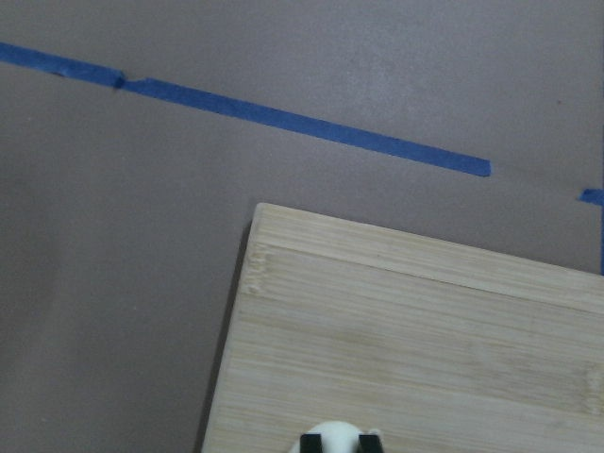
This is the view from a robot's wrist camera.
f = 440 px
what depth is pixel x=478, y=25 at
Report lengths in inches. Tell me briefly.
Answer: The camera is separated from pixel x=478, y=25 by 10.0 inches.
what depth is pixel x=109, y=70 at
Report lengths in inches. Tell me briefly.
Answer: The camera is separated from pixel x=109, y=70 by 8.5 inches.
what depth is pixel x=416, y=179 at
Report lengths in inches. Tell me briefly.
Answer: The camera is separated from pixel x=416, y=179 by 8.9 inches.
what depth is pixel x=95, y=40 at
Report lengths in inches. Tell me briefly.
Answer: The camera is separated from pixel x=95, y=40 by 8.6 inches.
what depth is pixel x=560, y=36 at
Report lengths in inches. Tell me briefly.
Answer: The camera is separated from pixel x=560, y=36 by 10.3 inches.
